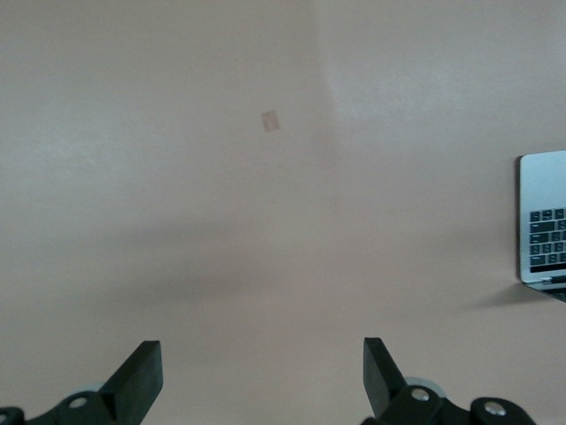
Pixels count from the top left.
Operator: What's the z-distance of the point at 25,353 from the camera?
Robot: Depth: 60.5 cm.
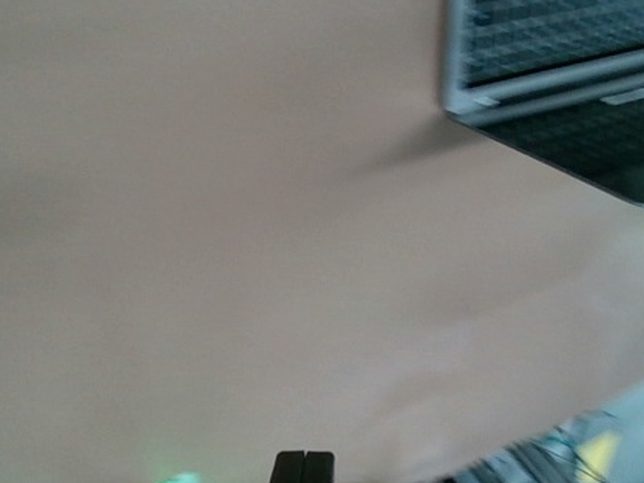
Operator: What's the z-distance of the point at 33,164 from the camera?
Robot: Depth: 38.9 cm.
